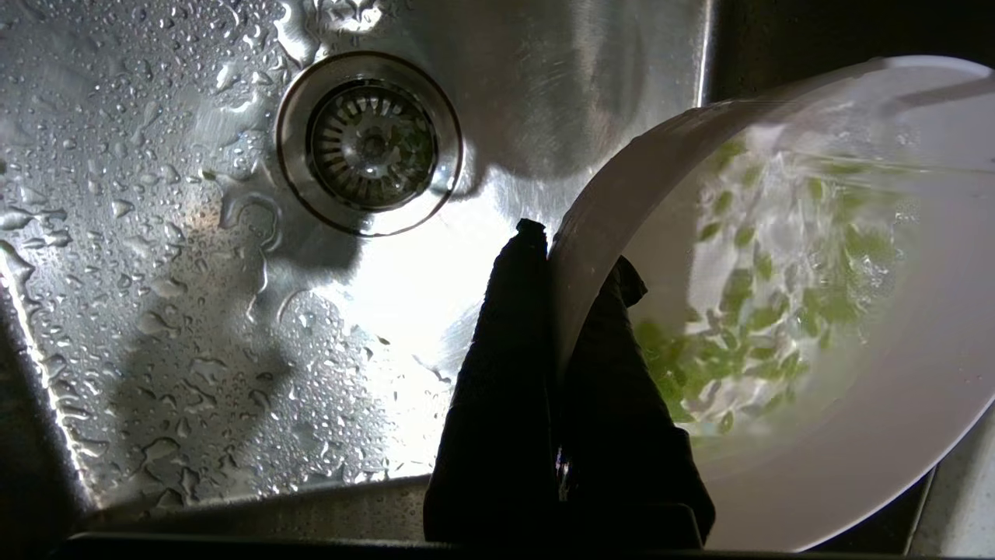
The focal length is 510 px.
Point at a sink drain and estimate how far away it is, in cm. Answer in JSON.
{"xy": [368, 129], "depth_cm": 33.5}
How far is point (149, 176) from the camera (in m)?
0.310
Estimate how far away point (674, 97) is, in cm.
36.5
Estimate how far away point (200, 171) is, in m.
0.317
